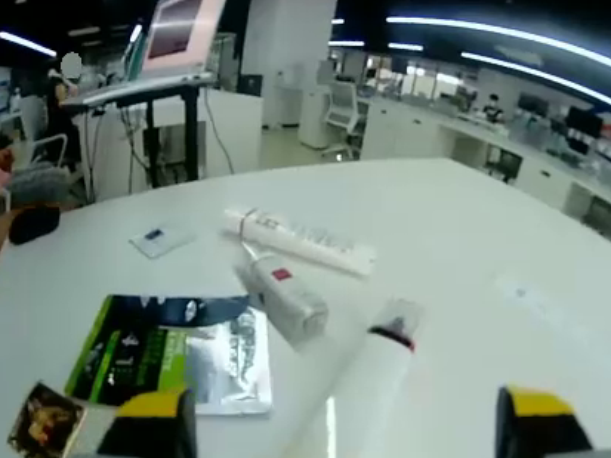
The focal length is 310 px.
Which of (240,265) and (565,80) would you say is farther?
(565,80)

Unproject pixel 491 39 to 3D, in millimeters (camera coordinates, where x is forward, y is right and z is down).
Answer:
(3505, 2723, -3057)

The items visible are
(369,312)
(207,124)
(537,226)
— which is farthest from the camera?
(207,124)

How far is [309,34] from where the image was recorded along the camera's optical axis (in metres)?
4.108

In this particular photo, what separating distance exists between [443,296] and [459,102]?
4833 mm

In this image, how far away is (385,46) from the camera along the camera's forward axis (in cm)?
435.8

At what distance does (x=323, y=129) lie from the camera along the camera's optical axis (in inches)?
140.21

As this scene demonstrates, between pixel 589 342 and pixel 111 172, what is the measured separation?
6.667 ft

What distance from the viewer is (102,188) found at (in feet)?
5.121

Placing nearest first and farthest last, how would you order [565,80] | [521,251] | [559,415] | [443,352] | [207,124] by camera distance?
[559,415] → [443,352] → [521,251] → [207,124] → [565,80]

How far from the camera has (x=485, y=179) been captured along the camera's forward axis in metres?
0.790

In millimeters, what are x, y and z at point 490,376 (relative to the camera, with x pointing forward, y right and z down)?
(202, 151, 120)

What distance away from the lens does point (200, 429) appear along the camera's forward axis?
0.158 m

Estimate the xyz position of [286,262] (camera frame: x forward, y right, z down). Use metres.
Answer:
(0.329, -0.021, 0.035)

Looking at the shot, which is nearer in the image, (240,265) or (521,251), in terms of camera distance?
(240,265)

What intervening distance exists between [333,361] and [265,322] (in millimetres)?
64

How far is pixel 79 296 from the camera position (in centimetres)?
24.7

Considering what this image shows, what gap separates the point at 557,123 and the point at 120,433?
536.3 centimetres

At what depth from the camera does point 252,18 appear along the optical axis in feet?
13.668

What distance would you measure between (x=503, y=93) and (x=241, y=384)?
5283mm

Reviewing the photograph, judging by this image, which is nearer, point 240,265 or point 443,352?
point 443,352

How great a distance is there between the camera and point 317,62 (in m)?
4.344

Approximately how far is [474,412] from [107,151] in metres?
1.925
